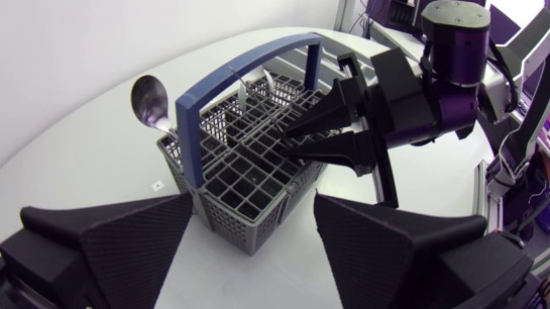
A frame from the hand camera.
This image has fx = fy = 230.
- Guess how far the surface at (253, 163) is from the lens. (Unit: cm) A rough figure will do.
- approximately 24 centimetres
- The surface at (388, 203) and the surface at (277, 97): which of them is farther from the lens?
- the surface at (277, 97)
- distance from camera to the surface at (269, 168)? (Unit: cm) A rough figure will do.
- approximately 23 centimetres
